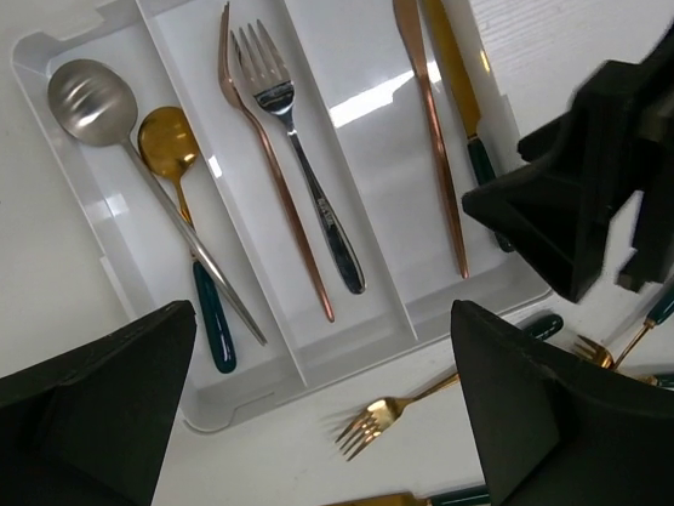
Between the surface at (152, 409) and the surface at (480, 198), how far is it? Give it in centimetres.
About 17.8 centimetres, straight-line.
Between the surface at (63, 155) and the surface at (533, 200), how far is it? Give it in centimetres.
About 26.4 centimetres, straight-line.
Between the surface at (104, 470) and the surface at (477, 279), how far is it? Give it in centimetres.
About 29.1 centimetres, straight-line.
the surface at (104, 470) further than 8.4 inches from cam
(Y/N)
N
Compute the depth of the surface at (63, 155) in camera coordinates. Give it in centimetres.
Approximately 28.4 centimetres.
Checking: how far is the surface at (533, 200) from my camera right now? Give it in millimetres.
The surface at (533, 200) sits about 204 millimetres away.
